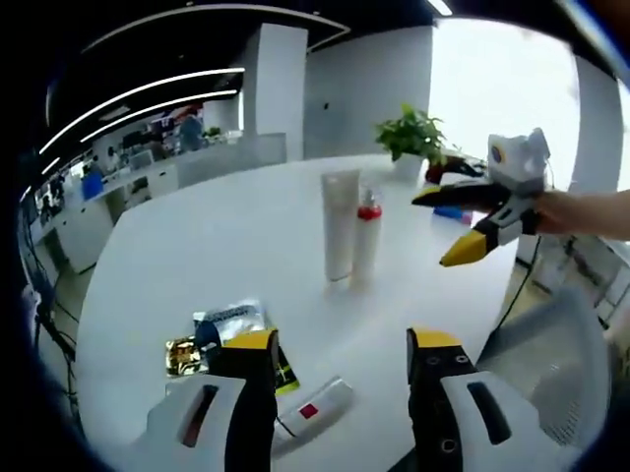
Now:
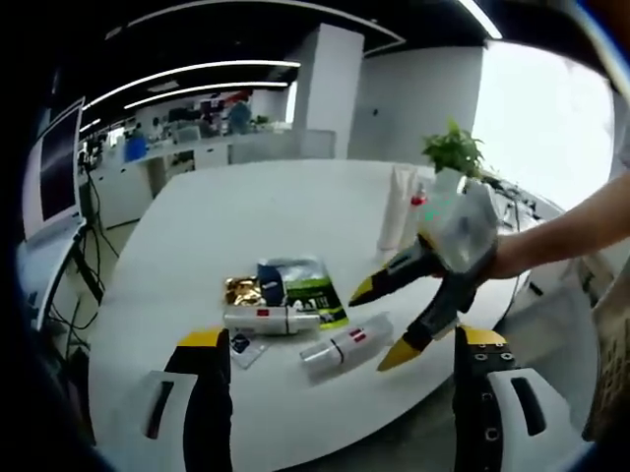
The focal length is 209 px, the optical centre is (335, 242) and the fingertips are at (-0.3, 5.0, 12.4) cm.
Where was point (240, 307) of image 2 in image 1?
[182, 377]
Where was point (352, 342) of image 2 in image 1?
[302, 418]
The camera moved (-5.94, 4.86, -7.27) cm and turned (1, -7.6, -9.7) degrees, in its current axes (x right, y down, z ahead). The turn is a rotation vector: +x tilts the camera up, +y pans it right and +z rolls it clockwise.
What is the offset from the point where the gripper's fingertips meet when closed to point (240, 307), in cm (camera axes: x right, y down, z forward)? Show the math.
Match in image 1: (182, 377)
Lens distortion: too large to triangulate
Estimated depth ≈ 23.0 cm
Right of the camera ≈ -11.8 cm
Down from the camera ≈ 8.1 cm
From the fingertips = (right, down, depth) - fingertips = (-11.8, 8.1, 23.0) - (-0.3, 5.0, 12.4) = (-11.5, 3.1, 10.6) cm
If I closed now, would that point be between the fingertips? no
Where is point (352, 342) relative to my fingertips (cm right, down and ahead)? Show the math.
Match in image 1: (302, 418)
Lens distortion: too large to triangulate
Estimated depth ≈ 21.6 cm
Right of the camera ≈ 1.9 cm
Down from the camera ≈ 11.4 cm
From the fingertips = (right, down, depth) - fingertips = (1.9, 11.4, 21.6) - (-0.3, 5.0, 12.4) = (2.2, 6.4, 9.2) cm
If I closed now, would that point be between the fingertips? no
